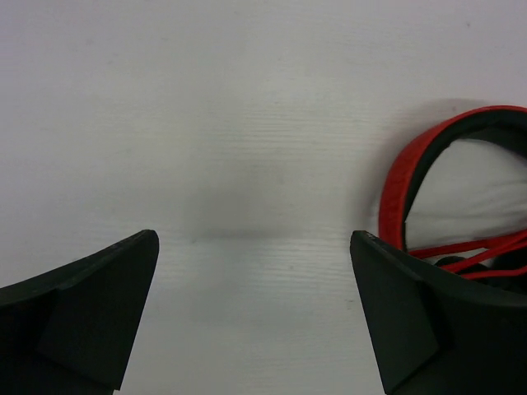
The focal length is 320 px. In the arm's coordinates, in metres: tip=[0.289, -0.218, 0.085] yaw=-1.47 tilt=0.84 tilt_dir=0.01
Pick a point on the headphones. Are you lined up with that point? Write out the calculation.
Headphones: at (500, 125)
Going straight down, the gripper lands at: (247, 217)
Error right in the image ≈ 0.169 m
Error up in the image ≈ 0.062 m
Image right, in the arm's axes = (cos(yaw), sin(yaw)) = (cos(-1.47), sin(-1.47)) = (0.101, -0.995)
Image up, in the arm's axes = (-sin(yaw), cos(yaw)) = (0.995, 0.101)
Move = error right × image right + error up × image up = 0.169 × (0.101, -0.995) + 0.062 × (0.995, 0.101) = (0.079, -0.162) m
Goal = tip + move = (0.289, -0.218) + (0.079, -0.162) = (0.368, -0.380) m
Length of the move = √(0.079² + (-0.162)²) = 0.180 m
Lined up (within 0.02 m)? 0.180 ≥ 0.02, so no
